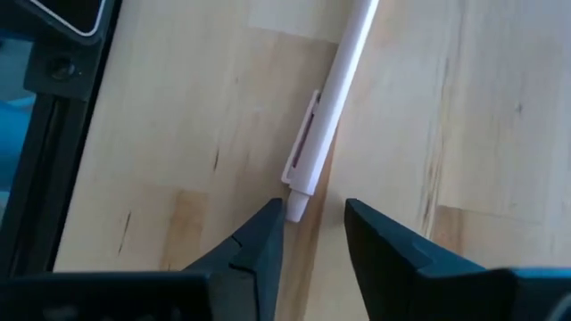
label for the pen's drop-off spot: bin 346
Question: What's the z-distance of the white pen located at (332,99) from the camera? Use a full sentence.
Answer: The distance from the camera to the white pen located at (332,99) comes out to 111 millimeters.

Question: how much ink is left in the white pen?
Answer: can't tell from the photo

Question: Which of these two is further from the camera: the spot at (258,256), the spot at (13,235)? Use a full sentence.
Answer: Seen from the camera, of the spot at (258,256) and the spot at (13,235) the further one is the spot at (13,235).

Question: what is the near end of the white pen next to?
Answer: it's next to the two black gripper fingers.

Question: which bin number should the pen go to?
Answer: it should go to bin 346.

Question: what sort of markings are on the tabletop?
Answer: it has wood grain with a few short dark streaks.

